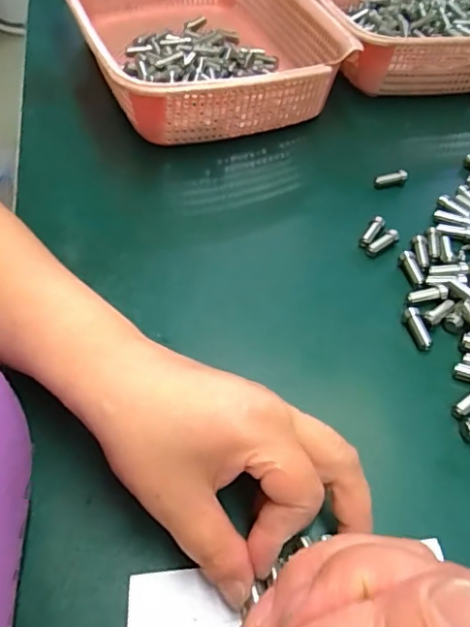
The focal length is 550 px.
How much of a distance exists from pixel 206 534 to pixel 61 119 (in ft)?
1.27

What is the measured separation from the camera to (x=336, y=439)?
0.25m

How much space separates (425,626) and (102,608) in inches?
7.15

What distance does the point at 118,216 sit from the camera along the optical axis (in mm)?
391

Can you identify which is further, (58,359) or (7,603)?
(58,359)

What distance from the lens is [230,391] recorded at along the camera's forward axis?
23.7 centimetres

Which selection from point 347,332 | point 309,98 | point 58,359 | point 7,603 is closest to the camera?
point 7,603

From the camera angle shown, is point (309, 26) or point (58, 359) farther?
point (309, 26)

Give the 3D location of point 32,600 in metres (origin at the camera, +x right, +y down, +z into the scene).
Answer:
(-0.084, 0.119, 0.254)

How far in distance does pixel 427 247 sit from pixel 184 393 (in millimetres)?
225

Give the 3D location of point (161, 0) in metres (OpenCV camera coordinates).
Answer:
(-0.083, -0.347, 0.577)

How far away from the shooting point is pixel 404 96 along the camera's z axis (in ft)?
1.68

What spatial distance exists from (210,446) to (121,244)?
0.19 meters

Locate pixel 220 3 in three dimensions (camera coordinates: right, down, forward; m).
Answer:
(-0.018, -0.359, 0.598)

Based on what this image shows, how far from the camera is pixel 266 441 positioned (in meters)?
0.23

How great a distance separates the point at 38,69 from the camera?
52.8 cm

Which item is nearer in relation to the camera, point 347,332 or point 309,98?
point 347,332

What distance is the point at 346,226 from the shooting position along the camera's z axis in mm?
400

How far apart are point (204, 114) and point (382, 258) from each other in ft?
0.58

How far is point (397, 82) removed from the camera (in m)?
0.49

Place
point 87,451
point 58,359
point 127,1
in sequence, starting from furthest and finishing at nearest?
point 127,1 > point 87,451 > point 58,359

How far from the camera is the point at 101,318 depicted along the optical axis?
266mm

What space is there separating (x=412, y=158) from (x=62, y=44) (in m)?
0.37
